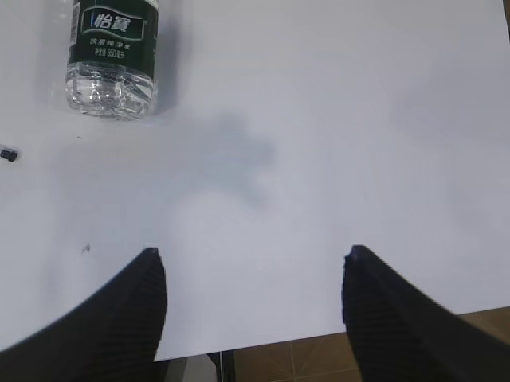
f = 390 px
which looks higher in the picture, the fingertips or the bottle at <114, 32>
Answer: the bottle at <114, 32>
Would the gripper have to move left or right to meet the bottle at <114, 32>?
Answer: left
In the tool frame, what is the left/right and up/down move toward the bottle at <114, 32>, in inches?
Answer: left 4 / up 2
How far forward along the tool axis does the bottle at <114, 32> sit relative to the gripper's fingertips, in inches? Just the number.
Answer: 8
